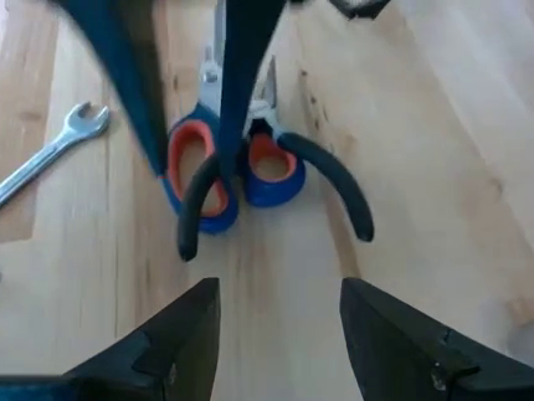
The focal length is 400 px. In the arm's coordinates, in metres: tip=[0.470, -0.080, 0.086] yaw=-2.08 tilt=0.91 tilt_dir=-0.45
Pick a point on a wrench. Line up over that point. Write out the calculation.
Wrench: at (6, 186)
Going straight down, the gripper lands at: (288, 369)
Error right in the image ≈ -0.163 m
Error up in the image ≈ 0.104 m
Image right, in the arm's axes = (cos(yaw), sin(yaw)) = (cos(-2.08), sin(-2.08)) = (-0.487, -0.873)
Image up, in the arm's axes = (-sin(yaw), cos(yaw)) = (0.873, -0.487)
Move = error right × image right + error up × image up = -0.163 × (-0.487, -0.873) + 0.104 × (0.873, -0.487) = (0.170, 0.092) m
Goal = tip + move = (0.470, -0.080) + (0.170, 0.092) = (0.640, 0.012) m
Distance to move = √(0.170² + 0.092²) = 0.193 m
Lined up already (within 0.02 m)? 0.193 ≥ 0.02, so no
